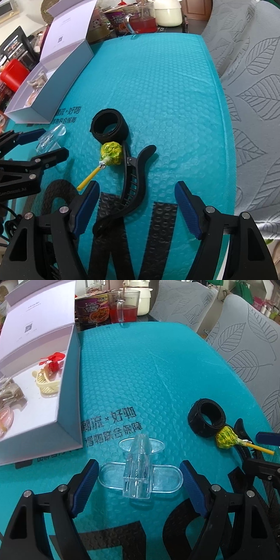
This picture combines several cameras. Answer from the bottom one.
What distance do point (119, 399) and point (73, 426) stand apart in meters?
0.07

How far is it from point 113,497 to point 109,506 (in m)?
0.01

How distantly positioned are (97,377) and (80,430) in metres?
0.09

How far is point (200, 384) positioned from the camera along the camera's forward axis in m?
0.19

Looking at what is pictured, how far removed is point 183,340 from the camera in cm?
24.6

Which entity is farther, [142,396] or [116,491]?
[142,396]

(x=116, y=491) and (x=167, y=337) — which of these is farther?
(x=167, y=337)

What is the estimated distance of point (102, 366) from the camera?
0.645 feet

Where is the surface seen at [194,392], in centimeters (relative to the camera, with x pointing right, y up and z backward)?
(8.0, 4.1, -18.0)

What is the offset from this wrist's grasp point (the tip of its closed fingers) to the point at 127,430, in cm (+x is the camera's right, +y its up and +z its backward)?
(-1.1, 2.9, -1.8)

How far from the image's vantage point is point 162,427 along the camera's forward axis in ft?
0.49

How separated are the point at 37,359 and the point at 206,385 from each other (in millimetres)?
340

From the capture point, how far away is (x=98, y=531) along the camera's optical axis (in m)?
0.09

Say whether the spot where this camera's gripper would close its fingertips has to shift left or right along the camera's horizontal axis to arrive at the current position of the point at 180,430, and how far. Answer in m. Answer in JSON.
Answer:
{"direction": "right", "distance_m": 0.050}

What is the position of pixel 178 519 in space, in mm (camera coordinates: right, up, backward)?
(39, -99, -102)

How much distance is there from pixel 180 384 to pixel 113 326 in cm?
23.1

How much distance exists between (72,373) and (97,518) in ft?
0.56

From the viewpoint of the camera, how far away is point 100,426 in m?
0.15

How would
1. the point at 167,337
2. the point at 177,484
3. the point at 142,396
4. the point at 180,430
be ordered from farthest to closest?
the point at 167,337, the point at 142,396, the point at 180,430, the point at 177,484

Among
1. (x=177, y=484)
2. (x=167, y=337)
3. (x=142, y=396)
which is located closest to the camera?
(x=177, y=484)

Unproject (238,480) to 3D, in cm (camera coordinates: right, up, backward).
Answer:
(12.7, -7.5, -12.1)

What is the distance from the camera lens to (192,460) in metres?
0.13

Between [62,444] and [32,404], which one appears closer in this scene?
[62,444]

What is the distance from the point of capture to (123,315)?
241 mm

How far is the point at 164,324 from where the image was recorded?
0.906ft

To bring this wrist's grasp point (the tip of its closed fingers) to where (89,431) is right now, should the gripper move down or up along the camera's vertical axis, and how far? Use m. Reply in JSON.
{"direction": "up", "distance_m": 0.027}

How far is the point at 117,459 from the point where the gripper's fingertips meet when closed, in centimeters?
2.0
